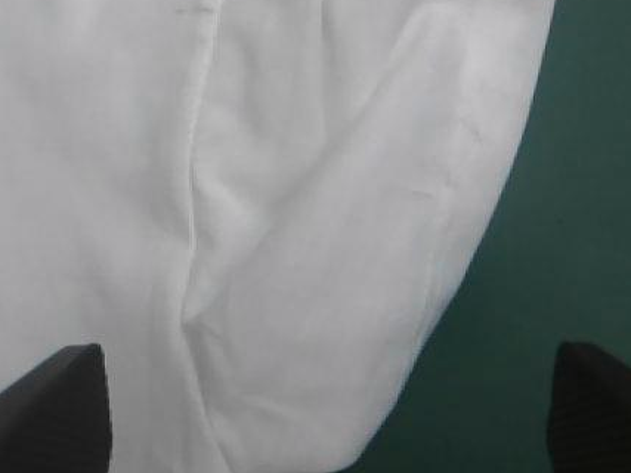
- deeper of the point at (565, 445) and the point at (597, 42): The point at (597, 42).
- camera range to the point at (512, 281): 21.4 cm.
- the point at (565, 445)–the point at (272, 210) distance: 11.7 cm.
